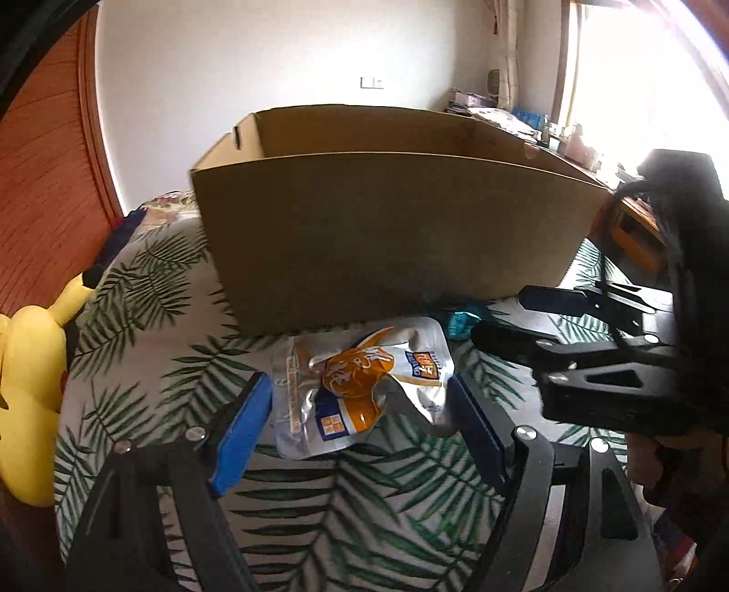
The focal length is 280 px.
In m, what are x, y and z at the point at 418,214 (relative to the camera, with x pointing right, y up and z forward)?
(0.030, 0.047, 0.143)

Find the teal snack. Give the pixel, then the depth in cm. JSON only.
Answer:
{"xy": [463, 321], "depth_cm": 18.1}

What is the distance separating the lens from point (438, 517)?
0.360 feet

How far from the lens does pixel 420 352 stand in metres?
0.121

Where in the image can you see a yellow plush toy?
(28, 387)

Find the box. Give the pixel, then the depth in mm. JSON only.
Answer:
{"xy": [397, 237], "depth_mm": 151}

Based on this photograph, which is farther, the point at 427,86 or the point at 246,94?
the point at 427,86

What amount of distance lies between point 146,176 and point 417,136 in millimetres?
2046

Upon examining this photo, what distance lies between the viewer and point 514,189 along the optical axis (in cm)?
14.1

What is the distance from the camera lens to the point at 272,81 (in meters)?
1.300

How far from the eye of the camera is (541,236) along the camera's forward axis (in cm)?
17.9

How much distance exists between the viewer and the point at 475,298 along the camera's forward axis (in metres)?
0.216

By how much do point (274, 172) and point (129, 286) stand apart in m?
0.235

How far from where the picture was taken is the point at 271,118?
263 mm

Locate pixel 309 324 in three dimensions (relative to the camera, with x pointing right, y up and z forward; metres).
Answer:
(-0.037, -0.015, 0.190)

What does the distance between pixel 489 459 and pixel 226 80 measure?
2032 mm

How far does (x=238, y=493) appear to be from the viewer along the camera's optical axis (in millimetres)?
112

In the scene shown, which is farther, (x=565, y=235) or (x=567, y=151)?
(x=567, y=151)

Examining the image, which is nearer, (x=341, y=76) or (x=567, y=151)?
(x=567, y=151)

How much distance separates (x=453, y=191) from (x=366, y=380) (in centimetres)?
10.5
